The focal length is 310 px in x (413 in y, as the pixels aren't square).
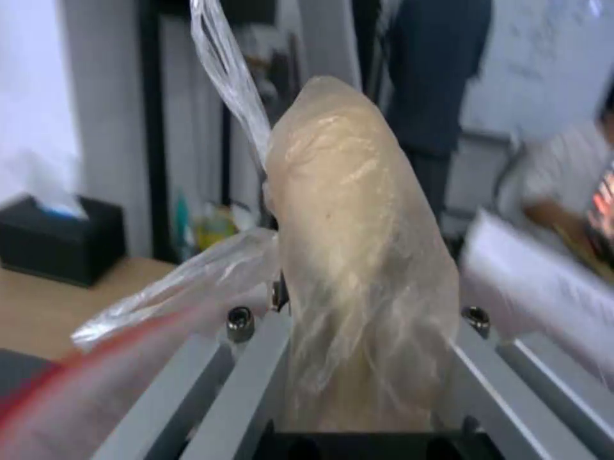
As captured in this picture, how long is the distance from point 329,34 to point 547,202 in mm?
1256

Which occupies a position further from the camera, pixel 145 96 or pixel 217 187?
pixel 217 187

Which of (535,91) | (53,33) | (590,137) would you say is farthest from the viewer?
(535,91)

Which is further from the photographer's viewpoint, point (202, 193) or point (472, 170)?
point (472, 170)

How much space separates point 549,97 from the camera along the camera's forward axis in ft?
8.640

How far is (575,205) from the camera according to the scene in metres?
1.558

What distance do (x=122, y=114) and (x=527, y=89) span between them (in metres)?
3.068

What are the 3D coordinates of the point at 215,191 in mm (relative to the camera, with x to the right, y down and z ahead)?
(-398, -120, 1335)

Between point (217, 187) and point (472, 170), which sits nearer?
point (217, 187)

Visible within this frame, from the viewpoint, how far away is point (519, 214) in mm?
1676

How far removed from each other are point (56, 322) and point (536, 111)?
11.012 ft

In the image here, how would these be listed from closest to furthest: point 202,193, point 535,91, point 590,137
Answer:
point 202,193 < point 590,137 < point 535,91

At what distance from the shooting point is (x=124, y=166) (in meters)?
0.823

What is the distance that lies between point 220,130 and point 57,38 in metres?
0.686

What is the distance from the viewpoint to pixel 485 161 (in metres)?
2.873

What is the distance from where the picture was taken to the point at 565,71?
2550 millimetres

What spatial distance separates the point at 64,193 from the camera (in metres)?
0.631

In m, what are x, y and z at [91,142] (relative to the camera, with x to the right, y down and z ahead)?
(-0.495, -0.147, 0.706)

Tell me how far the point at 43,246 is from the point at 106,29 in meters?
0.375

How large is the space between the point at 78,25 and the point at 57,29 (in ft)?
0.128

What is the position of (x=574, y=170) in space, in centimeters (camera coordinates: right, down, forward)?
(135.5, -22.0, 157.1)

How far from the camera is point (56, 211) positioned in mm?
650

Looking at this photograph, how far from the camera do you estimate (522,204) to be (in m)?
1.639
